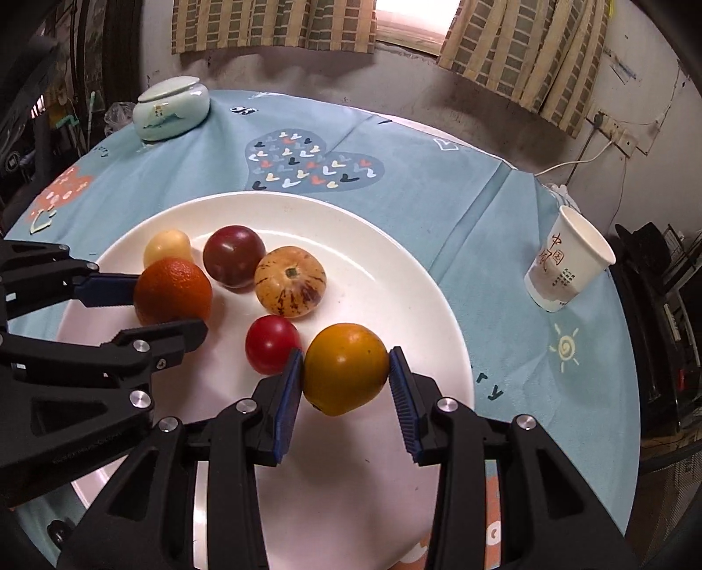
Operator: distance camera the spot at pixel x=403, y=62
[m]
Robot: 0.622
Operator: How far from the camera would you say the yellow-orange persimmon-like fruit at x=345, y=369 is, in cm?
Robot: 10.5
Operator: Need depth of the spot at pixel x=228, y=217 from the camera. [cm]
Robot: 18.3
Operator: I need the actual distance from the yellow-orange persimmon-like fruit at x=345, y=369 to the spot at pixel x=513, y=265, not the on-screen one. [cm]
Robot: 21.8
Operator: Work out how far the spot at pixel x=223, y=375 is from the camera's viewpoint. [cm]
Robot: 13.8
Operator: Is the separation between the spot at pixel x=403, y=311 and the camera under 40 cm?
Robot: Yes.
